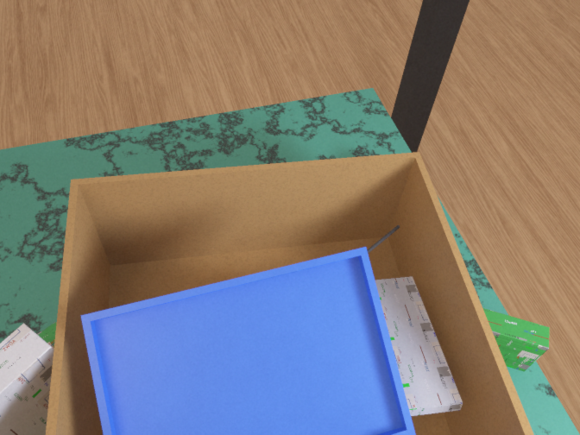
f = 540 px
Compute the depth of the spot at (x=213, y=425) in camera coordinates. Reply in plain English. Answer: Somewhere near 489 mm.
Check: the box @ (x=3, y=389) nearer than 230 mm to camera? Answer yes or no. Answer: no
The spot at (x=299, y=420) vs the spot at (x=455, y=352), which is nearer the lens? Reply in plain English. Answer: The spot at (x=299, y=420), I think.
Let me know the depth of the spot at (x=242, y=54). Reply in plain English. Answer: 2370 mm or so.
